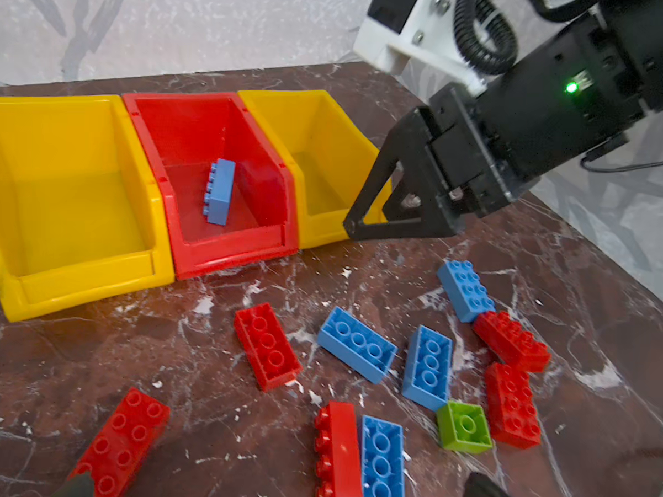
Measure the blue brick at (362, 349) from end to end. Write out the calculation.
Physical span ≈ 6.7 cm
Opposite edges: (324, 322), (388, 367)
Span in the image = √((388 − 324)² + (367 − 322)²) = 78 px
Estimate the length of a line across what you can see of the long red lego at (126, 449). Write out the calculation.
Physical span ≈ 3.4 cm
Opposite edges: (99, 432), (142, 460)
Span in the image = √((142 − 99)² + (460 − 432)²) = 51 px
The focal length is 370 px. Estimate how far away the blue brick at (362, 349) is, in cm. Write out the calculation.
Depth = focal length × physical span ÷ span in the image = 370 × 6.7 ÷ 78 = 31.8 cm
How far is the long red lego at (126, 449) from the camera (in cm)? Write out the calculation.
Depth = focal length × physical span ÷ span in the image = 370 × 3.4 ÷ 51 = 24.7 cm
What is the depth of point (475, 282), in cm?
41.1
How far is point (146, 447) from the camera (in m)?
0.243
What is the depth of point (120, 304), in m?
0.319
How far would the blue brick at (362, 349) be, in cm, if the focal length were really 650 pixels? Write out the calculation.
Depth = focal length × physical span ÷ span in the image = 650 × 6.7 ÷ 78 = 55.8 cm
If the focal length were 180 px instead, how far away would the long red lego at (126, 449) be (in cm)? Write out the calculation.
Depth = focal length × physical span ÷ span in the image = 180 × 3.4 ÷ 51 = 12.0 cm
